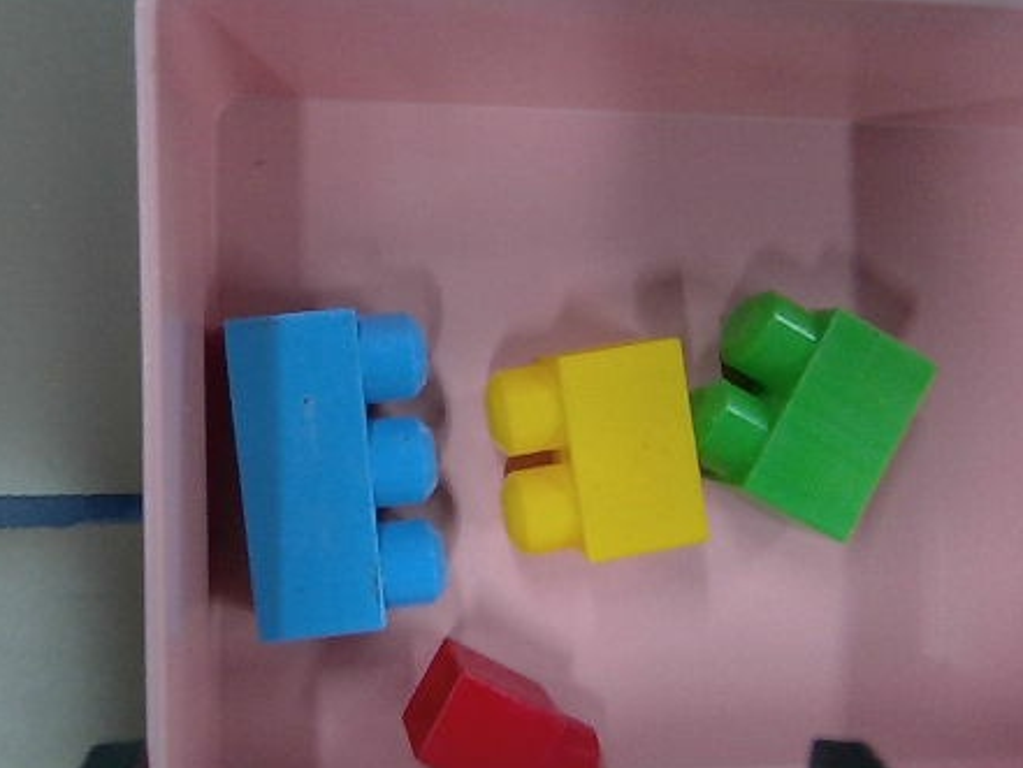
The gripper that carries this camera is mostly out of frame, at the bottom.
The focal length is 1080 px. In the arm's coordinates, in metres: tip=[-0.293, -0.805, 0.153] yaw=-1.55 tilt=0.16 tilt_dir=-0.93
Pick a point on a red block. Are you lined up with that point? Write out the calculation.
Red block: pixel (485, 727)
Spot straight below the gripper: (379, 560)
Gap right in the image ≈ 0.031 m
Gap up in the image ≈ -0.053 m
Image right, in the arm's axes = (cos(yaw), sin(yaw)) = (cos(-1.55), sin(-1.55)) = (0.021, -1.000)
Image up, in the arm's axes = (-sin(yaw), cos(yaw)) = (1.000, 0.021)
Move = gap right · image right + gap up · image up = 0.031 · (0.021, -1.000) + (-0.053) · (1.000, 0.021) = (-0.052, -0.032) m
New position = tip + move = (-0.293, -0.805) + (-0.052, -0.032) = (-0.345, -0.837) m
Length of the move = √((-0.052)² + (-0.032)²) = 0.061 m
Lined up (within 0.02 m)? 0.061 ≥ 0.02, so no
